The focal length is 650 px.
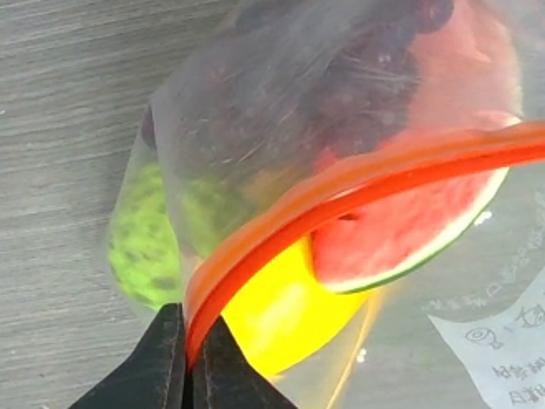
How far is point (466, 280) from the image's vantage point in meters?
0.400

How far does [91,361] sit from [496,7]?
0.988 ft

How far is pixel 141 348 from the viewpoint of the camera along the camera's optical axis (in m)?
0.113

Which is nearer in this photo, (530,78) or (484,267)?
(530,78)

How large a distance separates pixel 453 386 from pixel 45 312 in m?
0.255

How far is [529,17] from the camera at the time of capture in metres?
0.363

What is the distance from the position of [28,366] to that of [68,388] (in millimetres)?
28

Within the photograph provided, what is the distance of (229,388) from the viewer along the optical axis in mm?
95

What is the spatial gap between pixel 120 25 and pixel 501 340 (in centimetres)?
29.1

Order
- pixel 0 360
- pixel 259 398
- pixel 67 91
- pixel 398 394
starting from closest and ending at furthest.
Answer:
pixel 259 398 < pixel 67 91 < pixel 0 360 < pixel 398 394

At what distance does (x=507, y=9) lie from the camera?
0.360 meters

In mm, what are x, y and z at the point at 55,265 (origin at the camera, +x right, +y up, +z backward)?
(-128, -36, -369)

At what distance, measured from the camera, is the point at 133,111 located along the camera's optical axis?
1.162 ft

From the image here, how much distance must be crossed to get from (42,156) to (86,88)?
1.81 inches

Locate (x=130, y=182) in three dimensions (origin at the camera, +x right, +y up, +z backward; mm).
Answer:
(-77, 11, -345)

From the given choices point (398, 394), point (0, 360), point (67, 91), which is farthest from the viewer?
point (398, 394)

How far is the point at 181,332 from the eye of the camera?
12.5 centimetres

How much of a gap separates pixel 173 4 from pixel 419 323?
0.233 meters

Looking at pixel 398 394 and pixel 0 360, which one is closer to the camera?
pixel 0 360

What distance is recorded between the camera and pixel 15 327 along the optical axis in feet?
1.232

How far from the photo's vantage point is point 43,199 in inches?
14.18

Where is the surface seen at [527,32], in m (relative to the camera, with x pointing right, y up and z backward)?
(0.133, 0.090, -0.366)
